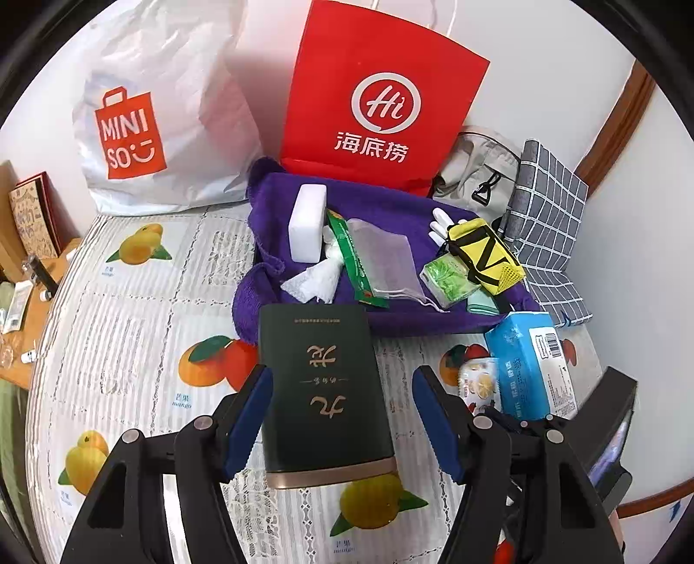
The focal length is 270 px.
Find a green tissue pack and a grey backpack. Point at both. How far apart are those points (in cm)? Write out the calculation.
Green tissue pack: pixel (449, 280), depth ≈ 28.2 cm
Grey backpack: pixel (482, 182), depth ≈ 36.1 cm
Gap in the image plane ≈ 20.1 cm
Depth gap = 36.1 − 28.2 = 7.9 cm
Total distance = √(gap in the image plane² + depth gap²) = √(20.1² + 7.9²) = 21.6 cm
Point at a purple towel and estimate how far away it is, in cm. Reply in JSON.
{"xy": [391, 321], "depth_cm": 22.7}
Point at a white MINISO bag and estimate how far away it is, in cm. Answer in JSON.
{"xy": [161, 117], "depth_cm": 15.1}
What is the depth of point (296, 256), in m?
0.267
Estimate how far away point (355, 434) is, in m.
0.142
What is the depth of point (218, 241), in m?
0.270
